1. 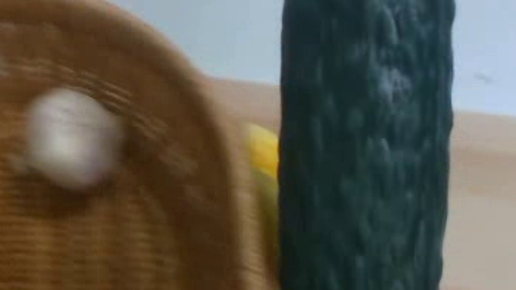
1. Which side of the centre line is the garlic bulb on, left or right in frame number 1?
left
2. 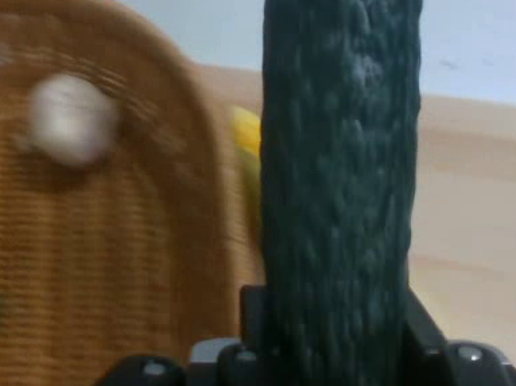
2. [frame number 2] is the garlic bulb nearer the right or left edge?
left
